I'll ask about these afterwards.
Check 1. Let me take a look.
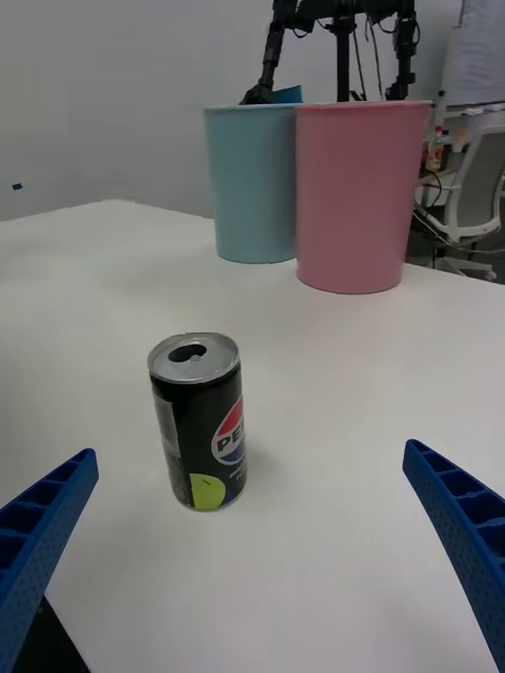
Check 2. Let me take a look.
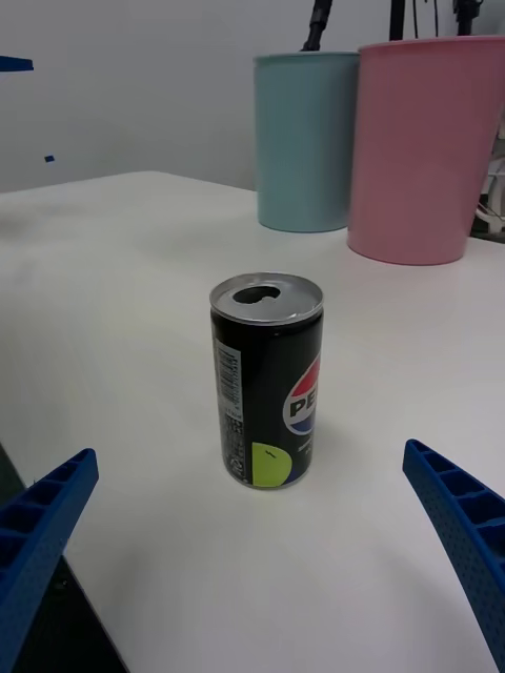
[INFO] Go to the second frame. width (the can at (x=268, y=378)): 0.049 meters
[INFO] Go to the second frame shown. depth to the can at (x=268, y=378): 0.182 meters
